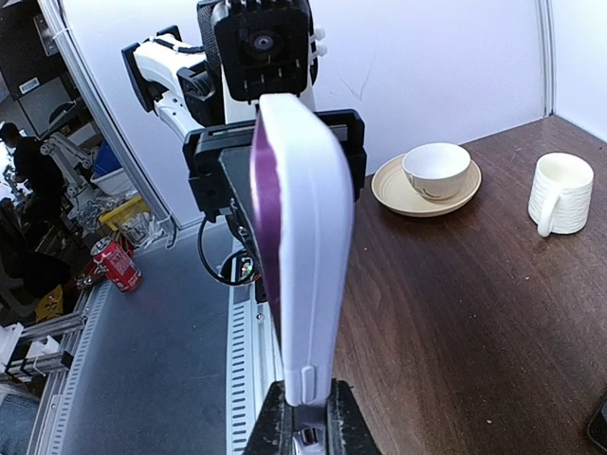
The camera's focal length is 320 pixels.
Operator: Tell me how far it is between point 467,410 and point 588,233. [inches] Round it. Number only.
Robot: 13
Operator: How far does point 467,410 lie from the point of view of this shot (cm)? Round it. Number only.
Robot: 26
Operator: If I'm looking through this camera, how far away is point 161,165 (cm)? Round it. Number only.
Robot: 64
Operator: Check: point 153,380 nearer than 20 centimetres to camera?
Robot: no
